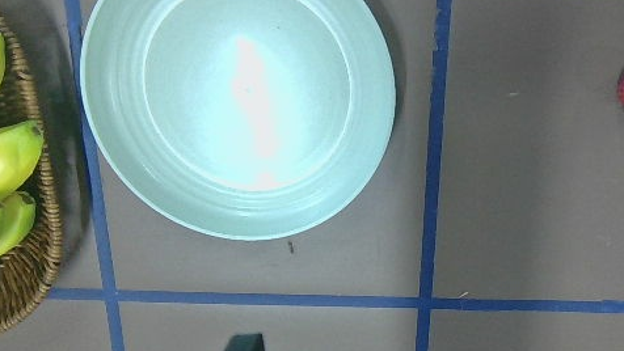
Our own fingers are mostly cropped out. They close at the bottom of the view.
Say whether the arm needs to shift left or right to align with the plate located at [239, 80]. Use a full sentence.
The plate located at [239, 80] is positioned to the gripper's left.
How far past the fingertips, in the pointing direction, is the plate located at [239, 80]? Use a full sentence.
The approach depth from the fingertips to the plate located at [239, 80] is about 258 mm.
